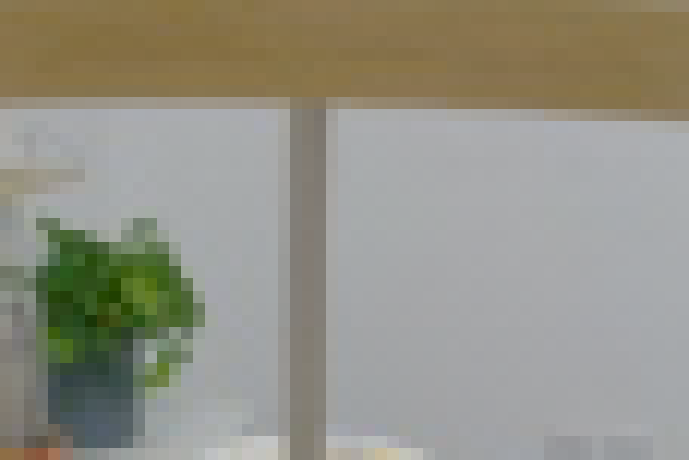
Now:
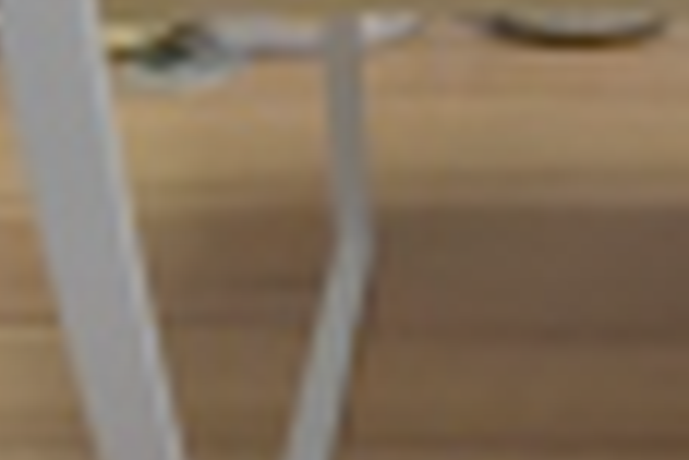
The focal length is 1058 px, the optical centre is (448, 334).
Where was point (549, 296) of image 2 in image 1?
out of view
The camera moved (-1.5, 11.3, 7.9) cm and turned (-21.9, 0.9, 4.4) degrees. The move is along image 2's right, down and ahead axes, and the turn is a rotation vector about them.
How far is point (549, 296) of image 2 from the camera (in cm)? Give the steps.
Same point in image 1: out of view, so can't triangulate
Depth by eye ≈ 32.8 cm
